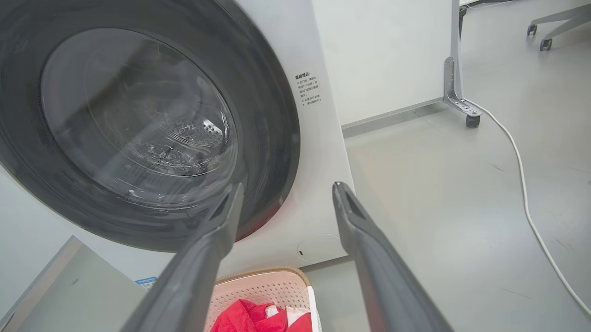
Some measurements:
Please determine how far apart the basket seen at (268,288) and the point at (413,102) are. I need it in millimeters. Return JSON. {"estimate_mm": 963}
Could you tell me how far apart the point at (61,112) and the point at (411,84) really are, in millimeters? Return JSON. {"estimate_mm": 1094}
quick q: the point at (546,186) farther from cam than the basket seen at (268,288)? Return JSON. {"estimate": true}
